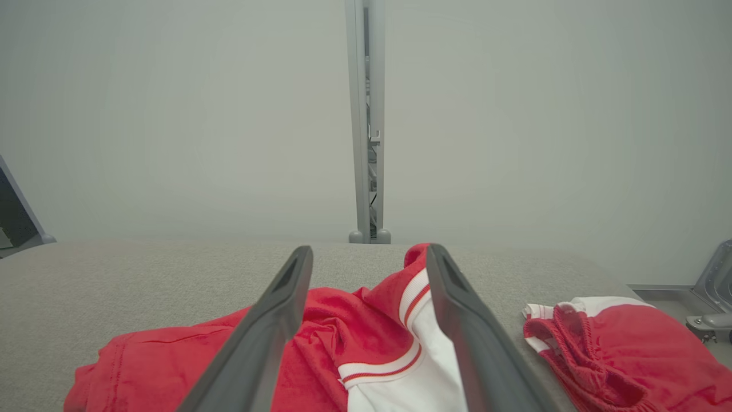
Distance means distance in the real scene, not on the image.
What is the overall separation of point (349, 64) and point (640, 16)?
581 millimetres

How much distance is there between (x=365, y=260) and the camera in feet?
1.402

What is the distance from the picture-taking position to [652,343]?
23.8 centimetres

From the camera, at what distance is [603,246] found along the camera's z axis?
751 millimetres

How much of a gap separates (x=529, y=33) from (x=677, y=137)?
428 mm

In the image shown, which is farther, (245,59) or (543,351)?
(245,59)

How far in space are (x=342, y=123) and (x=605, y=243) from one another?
762 millimetres

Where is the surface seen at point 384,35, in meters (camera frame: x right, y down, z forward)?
(0.040, -0.398, 0.574)

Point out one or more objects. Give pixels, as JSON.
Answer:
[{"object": "grey metal bracket", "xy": [715, 285]}]

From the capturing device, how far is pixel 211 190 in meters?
0.754

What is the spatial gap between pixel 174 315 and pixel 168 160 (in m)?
0.565

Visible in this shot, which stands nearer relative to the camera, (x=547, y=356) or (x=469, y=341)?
(x=469, y=341)

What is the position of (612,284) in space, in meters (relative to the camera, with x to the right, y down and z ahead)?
(0.347, 0.078, 0.385)

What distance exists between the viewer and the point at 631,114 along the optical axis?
0.596 metres

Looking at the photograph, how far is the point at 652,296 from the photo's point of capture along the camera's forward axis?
2.655 feet

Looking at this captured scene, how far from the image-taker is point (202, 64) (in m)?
0.613

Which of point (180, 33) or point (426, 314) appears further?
point (180, 33)

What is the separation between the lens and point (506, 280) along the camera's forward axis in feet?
1.247
